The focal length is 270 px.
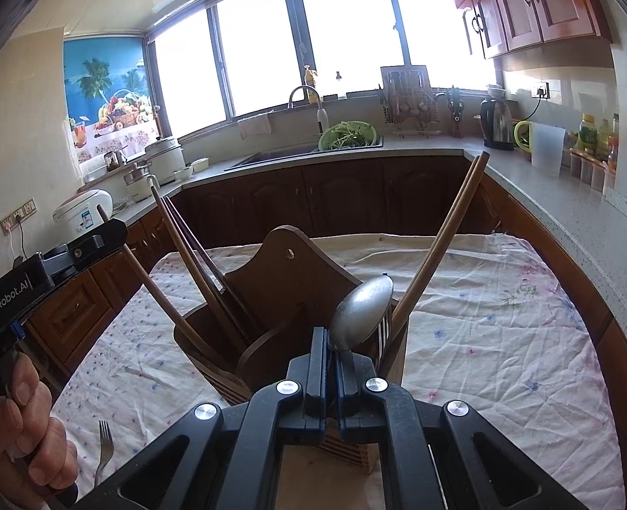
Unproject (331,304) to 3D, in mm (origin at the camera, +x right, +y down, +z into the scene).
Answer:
(11, 29, 157)

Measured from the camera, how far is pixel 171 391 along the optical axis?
0.882ft

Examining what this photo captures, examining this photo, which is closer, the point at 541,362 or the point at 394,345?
the point at 394,345

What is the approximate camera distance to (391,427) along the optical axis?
0.190 ft

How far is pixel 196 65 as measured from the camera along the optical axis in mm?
1598

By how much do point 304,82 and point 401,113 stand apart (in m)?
0.750

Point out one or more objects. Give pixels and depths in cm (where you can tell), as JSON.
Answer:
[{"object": "brown wooden holder", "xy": [287, 280], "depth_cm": 16.9}, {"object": "dull metal spoon", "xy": [361, 314], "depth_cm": 9.7}, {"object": "fork", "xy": [103, 448]}]

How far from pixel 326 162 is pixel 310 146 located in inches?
17.52

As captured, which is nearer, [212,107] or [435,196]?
[435,196]

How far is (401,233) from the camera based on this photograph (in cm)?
119.4

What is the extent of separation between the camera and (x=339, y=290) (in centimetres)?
15.1

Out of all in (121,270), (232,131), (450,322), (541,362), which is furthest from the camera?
(232,131)

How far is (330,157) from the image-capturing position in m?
1.086

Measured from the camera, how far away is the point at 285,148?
1597mm

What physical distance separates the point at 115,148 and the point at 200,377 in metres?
1.997

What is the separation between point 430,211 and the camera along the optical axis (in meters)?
1.096

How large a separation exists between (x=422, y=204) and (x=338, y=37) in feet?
4.295

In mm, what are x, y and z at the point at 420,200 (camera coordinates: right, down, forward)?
(468, -244, 1081)
